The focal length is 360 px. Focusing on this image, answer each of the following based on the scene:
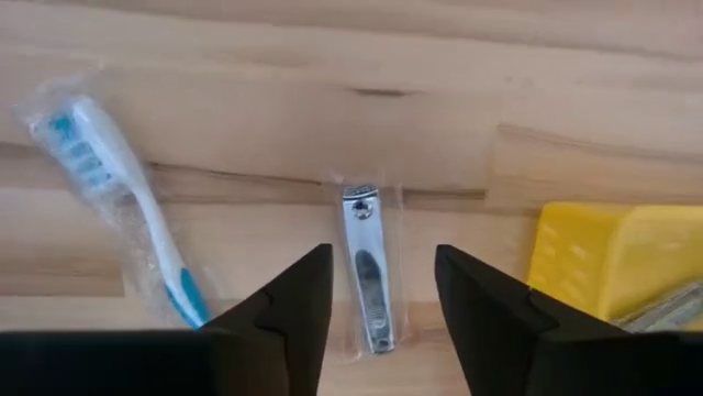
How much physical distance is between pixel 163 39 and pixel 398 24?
0.277ft

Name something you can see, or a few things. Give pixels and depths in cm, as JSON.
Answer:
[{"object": "wrapped toothbrush", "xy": [130, 209], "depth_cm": 13.9}, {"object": "small silvery nail clipper", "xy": [365, 267], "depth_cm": 14.7}, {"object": "yellow basket", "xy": [610, 264], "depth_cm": 10.0}]

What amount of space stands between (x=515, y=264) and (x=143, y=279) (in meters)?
0.162

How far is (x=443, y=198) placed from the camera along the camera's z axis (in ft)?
0.492

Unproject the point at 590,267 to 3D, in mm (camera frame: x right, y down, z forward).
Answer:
(73, 20, 109)

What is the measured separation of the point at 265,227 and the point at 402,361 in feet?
0.301

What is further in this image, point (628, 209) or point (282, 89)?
point (282, 89)

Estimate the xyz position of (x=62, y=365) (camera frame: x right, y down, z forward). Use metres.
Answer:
(-0.029, 0.016, 0.035)

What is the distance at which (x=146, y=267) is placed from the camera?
0.146 metres

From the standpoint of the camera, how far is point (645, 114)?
14.9 centimetres

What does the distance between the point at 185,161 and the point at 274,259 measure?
52 millimetres

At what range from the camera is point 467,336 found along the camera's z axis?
0.279 feet

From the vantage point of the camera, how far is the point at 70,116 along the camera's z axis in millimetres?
120

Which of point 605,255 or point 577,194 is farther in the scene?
point 577,194

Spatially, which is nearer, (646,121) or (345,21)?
(345,21)

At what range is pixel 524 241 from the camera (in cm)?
15.8

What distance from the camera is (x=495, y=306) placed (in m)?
0.071

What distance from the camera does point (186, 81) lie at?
0.425ft
